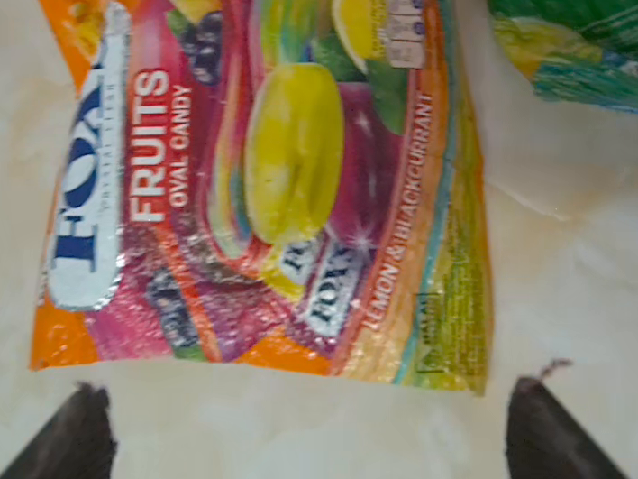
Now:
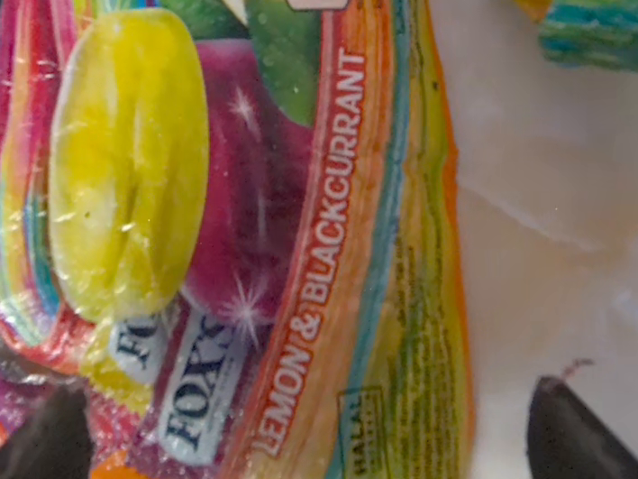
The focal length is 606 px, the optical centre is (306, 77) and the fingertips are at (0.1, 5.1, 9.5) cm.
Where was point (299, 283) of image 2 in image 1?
[393, 226]
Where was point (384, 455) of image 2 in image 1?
[440, 334]
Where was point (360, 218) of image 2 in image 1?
[429, 190]
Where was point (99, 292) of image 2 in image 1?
[274, 226]
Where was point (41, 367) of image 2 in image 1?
[235, 272]
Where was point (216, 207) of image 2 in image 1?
[346, 179]
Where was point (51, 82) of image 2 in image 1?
[249, 102]
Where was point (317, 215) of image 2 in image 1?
[404, 186]
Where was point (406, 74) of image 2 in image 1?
[455, 109]
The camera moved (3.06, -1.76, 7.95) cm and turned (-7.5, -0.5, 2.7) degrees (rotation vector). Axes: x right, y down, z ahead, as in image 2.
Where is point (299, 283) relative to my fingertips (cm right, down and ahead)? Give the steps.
In image 1: (393, 226)
Lens distortion: small
Without the rotation = (393, 226) rotated by (7.5, 0.5, -2.7) degrees = (401, 140)
Disparity in y = 140 − 283 = -143 px
Pixels from centre = 140 − 77 = 63 px
Depth = (focal length × move down − pixels from centre × move ahead) / disparity = (606 × (-1.76) − 63 × 7.95) / (-143) = (-1066.56 − 500.85) / (-143) = -1567.41 / (-143) = 11.0 cm
Right of the camera ≈ -0.1 cm
Down from the camera ≈ 3.5 cm
From the fingertips = (right, down, depth) − fingertips = (-0.1, 3.5, 11.0) − (0.1, 5.1, 9.5) = (-0.2, -1.6, 1.5) cm
Is that point where the fingertips would close? no
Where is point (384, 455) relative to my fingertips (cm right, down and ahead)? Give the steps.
In image 1: (440, 334)
Lens distortion: small
Without the rotation = (440, 334) rotated by (7.5, 0.5, -2.7) degrees = (449, 239)
Disparity in y = 239 − 455 = -216 px
Pixels from centre = 239 − 77 = 162 px
Depth = (focal length × move down − pixels from centre × move ahead) / disparity = (606 × (-1.76) − 162 × 7.95) / (-216) = (-1066.56 − 1287.9) / (-216) = -2354.46 / (-216) = 10.9 cm
Right of the camera ≈ 1.4 cm
Down from the camera ≈ 6.4 cm
From the fingertips = (right, down, depth) − fingertips = (1.4, 6.4, 10.9) − (0.1, 5.1, 9.5) = (1.3, 1.3, 1.4) cm
Is that point where the fingertips would close? maybe
